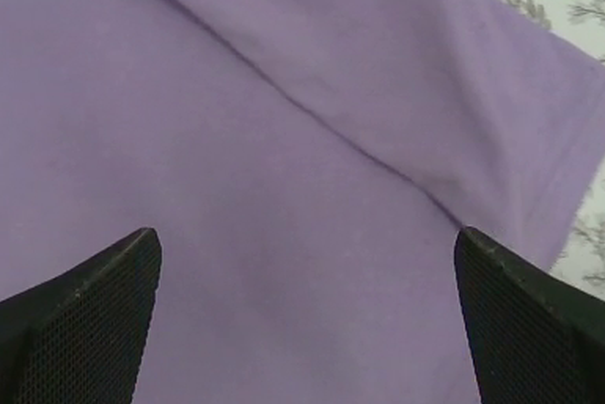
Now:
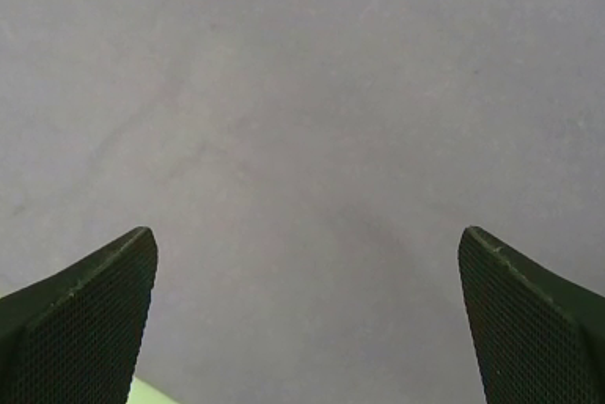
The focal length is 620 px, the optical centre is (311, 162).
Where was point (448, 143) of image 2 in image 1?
[270, 326]
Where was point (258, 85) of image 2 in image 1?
[92, 239]
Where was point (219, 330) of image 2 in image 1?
out of view
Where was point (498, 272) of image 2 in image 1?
on the gripper
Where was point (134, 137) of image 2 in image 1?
out of view
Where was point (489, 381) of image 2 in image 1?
on the gripper
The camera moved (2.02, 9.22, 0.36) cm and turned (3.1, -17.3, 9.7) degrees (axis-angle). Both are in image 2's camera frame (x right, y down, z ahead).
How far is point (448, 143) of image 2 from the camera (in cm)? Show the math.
Match in image 1: (270, 326)
Lens distortion: small
Without the rotation = (270, 326) rotated by (-3.1, 17.3, -9.7) degrees = (493, 357)
Parallax in y = 357 - 143 = 214 px
Pixels from centre = 357 - 162 = 195 px
Depth = (focal length · move down - pixels from centre · move ahead) / parallax = (620 · 9.22 - 195 · 0.36) / 214 = (5716.4 - 70.2) / 214 = 5646.2 / 214 = 26.4 cm
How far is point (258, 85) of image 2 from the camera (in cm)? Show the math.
Match in image 1: (92, 239)
Lens distortion: small
Without the rotation = (92, 239) rotated by (-3.1, 17.3, -9.7) degrees = (304, 287)
Parallax in y = 287 - 85 = 202 px
Pixels from centre = 287 - 162 = 125 px
Depth = (focal length · move down - pixels from centre · move ahead) / parallax = (620 · 9.22 - 125 · 0.36) / 202 = (5716.4 - 45) / 202 = 5671.4 / 202 = 28.1 cm
